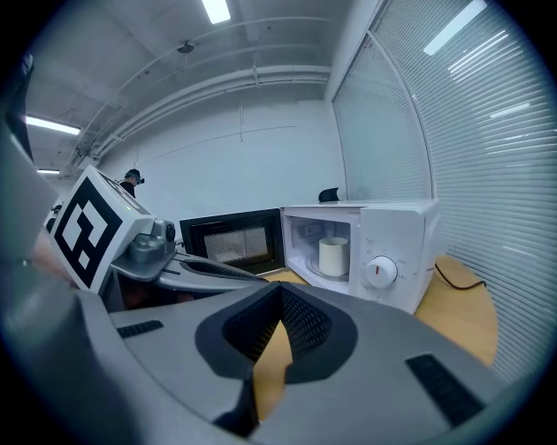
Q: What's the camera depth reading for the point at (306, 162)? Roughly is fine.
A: 1.8 m.
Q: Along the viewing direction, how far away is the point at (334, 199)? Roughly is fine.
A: 1.5 m.
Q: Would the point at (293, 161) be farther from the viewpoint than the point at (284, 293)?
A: Yes.
